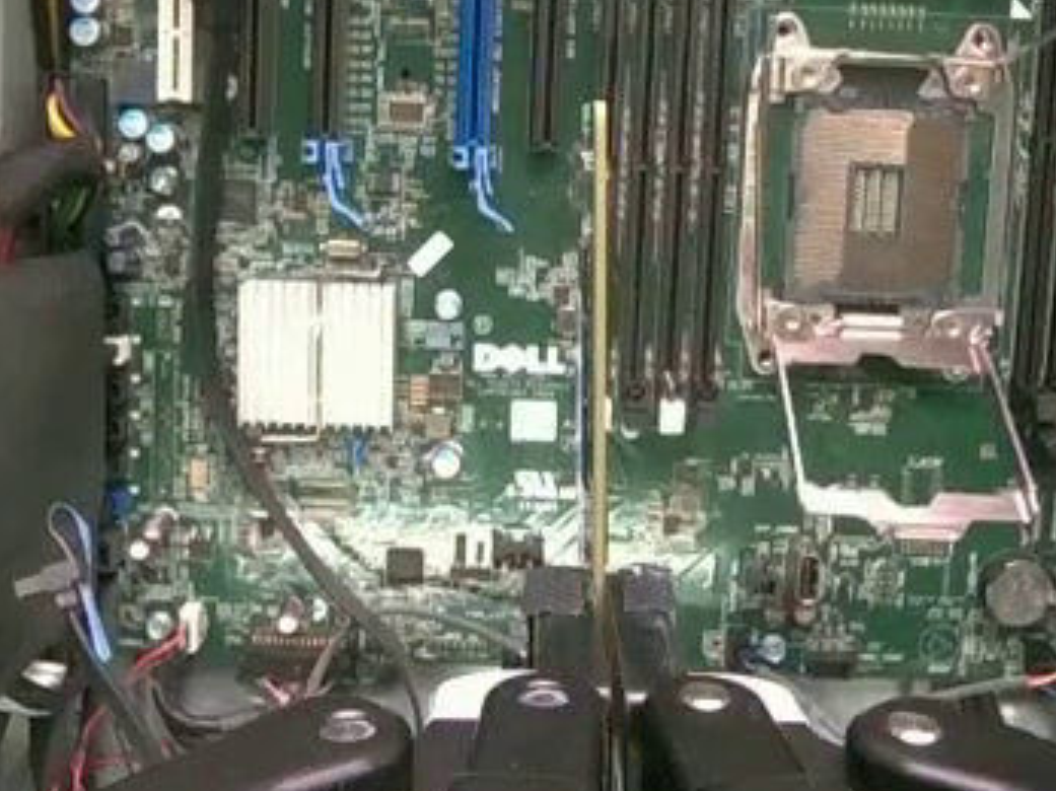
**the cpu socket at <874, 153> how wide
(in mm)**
76 millimeters.

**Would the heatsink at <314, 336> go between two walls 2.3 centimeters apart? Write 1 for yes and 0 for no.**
0

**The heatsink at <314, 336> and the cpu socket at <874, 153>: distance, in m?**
0.167 meters.

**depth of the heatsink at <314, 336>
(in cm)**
34.1 centimeters.

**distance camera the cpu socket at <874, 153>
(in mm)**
341 millimeters.

